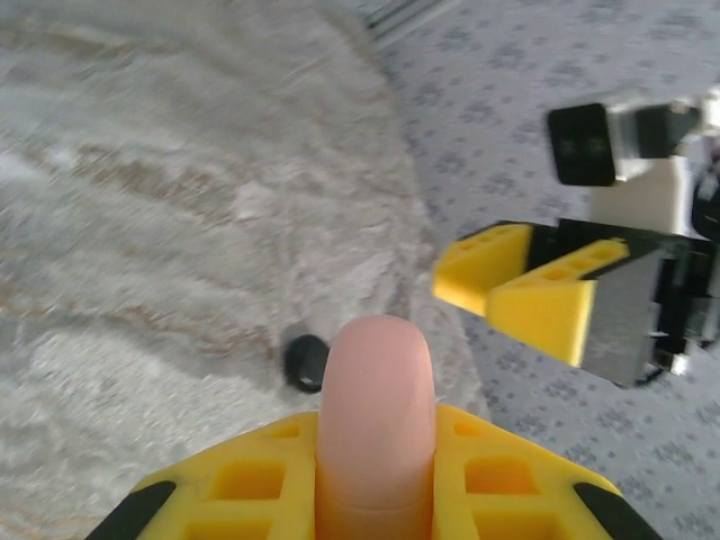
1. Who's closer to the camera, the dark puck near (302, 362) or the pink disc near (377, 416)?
the pink disc
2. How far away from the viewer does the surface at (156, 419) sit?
10.5 in
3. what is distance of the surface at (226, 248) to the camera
13.5 in
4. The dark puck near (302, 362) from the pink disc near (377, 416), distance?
11.7 in
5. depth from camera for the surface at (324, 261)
17.3 in
